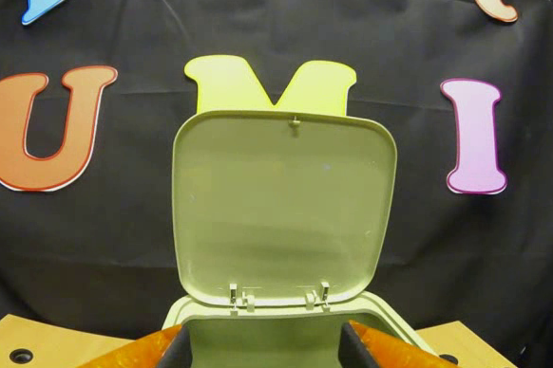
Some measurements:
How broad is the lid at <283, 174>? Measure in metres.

~0.172 m

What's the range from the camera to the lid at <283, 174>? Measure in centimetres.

~22.2 cm

